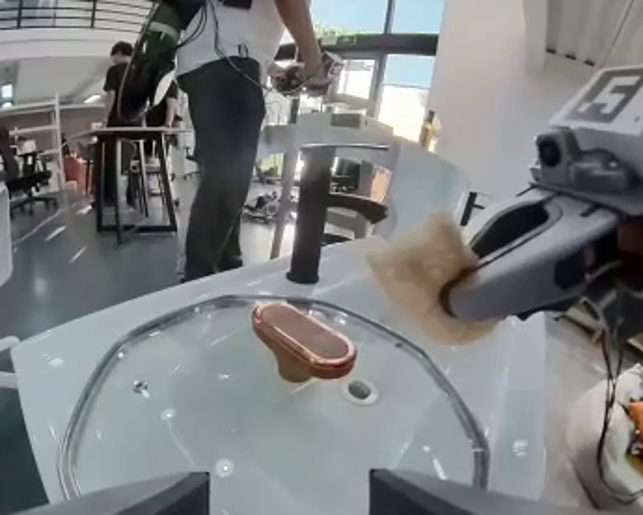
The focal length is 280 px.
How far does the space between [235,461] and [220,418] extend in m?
0.04

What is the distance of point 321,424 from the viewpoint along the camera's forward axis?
0.18 meters

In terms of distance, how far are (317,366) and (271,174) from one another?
4.24m

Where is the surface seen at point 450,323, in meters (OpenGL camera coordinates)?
(0.078, -0.037, -0.158)

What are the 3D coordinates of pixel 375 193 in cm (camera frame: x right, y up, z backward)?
(18.8, 22.7, -99.9)

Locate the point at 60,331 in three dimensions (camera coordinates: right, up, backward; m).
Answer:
(-0.246, -0.056, -0.192)

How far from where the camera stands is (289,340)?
0.15 meters

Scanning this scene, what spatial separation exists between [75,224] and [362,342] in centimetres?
297.4

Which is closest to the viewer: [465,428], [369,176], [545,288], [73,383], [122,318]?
[545,288]

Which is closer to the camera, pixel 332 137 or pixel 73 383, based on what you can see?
pixel 73 383

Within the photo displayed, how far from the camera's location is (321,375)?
0.14 metres

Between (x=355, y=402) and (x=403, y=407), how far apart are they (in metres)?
0.04

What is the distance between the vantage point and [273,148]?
1150 mm

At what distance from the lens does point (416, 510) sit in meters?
0.05

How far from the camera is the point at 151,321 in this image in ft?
0.76

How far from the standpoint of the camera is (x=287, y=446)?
155 mm

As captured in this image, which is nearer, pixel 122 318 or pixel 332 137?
pixel 122 318

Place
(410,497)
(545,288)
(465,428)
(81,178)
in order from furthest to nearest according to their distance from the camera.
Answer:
(81,178)
(465,428)
(545,288)
(410,497)

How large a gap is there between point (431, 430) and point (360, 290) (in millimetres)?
250

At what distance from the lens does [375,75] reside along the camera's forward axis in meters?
4.01

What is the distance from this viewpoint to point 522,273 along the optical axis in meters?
0.13

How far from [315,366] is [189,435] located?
103mm
